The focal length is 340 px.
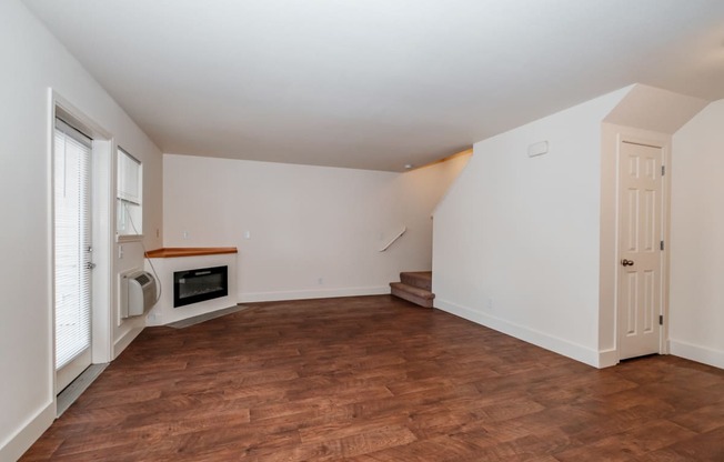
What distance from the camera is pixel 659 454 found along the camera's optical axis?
190 centimetres

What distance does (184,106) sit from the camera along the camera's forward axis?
331 centimetres

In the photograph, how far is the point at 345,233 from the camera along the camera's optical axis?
6473 millimetres

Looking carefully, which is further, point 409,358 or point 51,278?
point 409,358

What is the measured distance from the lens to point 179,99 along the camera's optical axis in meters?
3.15

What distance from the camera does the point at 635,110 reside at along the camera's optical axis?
304 cm

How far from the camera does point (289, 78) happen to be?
8.80 feet

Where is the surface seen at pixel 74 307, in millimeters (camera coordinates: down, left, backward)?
(616, 2325, -2752)

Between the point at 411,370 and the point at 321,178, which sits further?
the point at 321,178

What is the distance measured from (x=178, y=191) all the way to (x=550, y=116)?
5343 mm

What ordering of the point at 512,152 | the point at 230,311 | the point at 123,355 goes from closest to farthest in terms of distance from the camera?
the point at 123,355 < the point at 512,152 < the point at 230,311

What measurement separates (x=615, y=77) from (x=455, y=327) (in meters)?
3.11

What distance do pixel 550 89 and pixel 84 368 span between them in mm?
4631

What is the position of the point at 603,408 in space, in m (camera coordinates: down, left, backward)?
(1.25, -1.70, -2.39)

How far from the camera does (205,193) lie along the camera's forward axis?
18.5 feet

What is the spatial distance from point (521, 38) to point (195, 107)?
9.49 feet

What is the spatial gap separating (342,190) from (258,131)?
2.49 meters

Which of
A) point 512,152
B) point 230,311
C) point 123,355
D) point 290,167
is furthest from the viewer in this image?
point 290,167

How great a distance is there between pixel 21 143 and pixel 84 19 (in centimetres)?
80

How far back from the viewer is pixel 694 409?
239cm

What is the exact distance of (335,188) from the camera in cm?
639

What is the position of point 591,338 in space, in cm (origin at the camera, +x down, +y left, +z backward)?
(100, -214, -318)

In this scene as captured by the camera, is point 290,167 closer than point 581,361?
No
